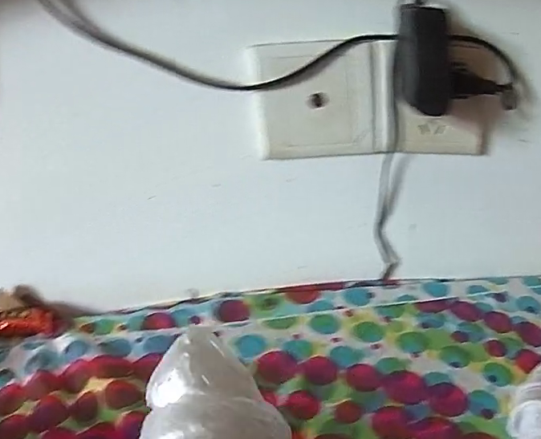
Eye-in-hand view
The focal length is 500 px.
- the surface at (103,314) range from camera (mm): 406
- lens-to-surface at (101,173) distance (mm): 363
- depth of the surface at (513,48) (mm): 344
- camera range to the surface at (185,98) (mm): 347
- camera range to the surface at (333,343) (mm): 354
